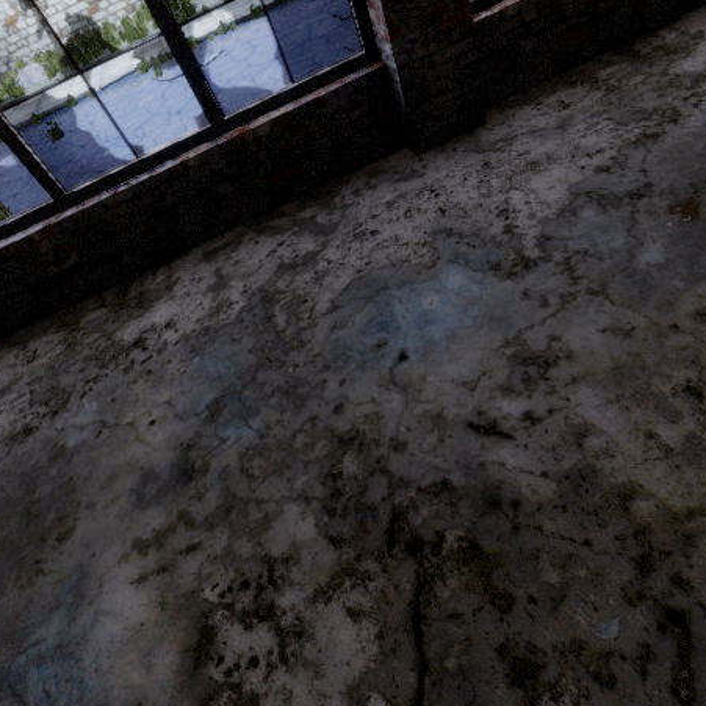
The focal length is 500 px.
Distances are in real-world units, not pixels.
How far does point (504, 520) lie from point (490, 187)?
2.23 meters

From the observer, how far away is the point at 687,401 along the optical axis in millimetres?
2176

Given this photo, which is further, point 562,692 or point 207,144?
point 207,144

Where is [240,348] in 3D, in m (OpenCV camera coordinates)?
(-0.72, -0.04, 3.14)

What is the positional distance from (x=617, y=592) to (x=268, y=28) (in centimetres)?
1333

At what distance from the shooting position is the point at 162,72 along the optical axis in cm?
1136

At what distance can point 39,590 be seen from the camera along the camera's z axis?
2527 millimetres

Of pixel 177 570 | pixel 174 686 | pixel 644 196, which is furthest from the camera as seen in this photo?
pixel 644 196

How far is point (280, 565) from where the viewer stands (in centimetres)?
226

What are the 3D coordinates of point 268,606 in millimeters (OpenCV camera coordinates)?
(-356, 1026, 2174)

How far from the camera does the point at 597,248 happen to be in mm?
2792

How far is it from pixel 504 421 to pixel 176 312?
2.39 meters

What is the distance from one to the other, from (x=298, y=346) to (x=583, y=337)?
60.3 inches

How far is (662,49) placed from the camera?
3.77 metres

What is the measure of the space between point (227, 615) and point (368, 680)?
2.10 ft

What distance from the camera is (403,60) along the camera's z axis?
330 centimetres

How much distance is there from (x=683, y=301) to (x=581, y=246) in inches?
23.3

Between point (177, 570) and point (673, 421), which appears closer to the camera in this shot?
point (673, 421)

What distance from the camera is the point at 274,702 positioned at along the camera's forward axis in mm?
1972

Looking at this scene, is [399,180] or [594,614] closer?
[594,614]

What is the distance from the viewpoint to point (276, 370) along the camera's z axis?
116 inches

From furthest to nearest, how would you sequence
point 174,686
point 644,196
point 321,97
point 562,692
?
point 321,97
point 644,196
point 174,686
point 562,692

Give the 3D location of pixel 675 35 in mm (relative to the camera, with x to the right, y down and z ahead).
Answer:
(2545, -2528, 3840)
